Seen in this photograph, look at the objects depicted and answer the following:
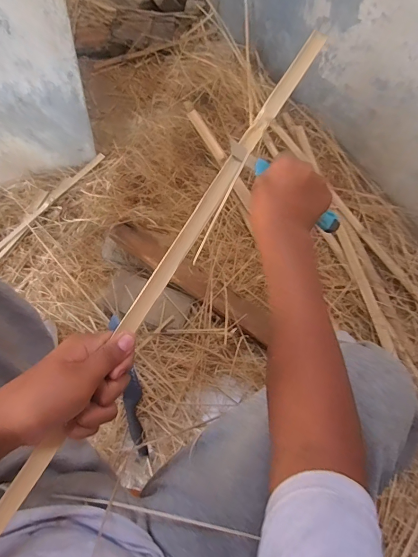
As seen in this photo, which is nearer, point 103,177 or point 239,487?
point 239,487

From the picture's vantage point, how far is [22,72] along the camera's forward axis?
2.407ft

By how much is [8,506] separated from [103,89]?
1.324 m

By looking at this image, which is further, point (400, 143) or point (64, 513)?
point (400, 143)

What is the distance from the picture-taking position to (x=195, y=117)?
1.030 m

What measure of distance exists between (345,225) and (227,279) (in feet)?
1.213

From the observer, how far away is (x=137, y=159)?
1026 millimetres

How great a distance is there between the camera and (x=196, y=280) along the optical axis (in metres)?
0.874

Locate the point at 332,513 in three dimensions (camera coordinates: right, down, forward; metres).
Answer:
(0.083, 0.162, 0.264)

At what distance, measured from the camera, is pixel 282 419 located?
34.1 cm

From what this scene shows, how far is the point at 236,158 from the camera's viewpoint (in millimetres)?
413

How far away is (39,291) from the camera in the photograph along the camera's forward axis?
85.0cm

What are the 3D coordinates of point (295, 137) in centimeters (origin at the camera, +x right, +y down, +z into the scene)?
(25.1, -42.9, 112.2)

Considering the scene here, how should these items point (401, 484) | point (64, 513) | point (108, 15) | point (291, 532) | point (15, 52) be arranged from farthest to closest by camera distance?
1. point (108, 15)
2. point (401, 484)
3. point (15, 52)
4. point (64, 513)
5. point (291, 532)

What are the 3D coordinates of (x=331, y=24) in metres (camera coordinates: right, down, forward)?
(0.315, -0.671, 0.988)

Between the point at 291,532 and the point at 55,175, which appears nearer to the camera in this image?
the point at 291,532

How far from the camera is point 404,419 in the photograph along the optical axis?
393 mm

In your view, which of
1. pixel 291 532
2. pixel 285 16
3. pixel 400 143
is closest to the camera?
pixel 291 532

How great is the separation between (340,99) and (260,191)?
83.0cm

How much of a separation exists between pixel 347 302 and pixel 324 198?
58.5 cm

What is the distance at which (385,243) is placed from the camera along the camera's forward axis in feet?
3.366

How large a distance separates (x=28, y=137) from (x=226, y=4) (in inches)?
37.80

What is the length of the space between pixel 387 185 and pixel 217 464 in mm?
882
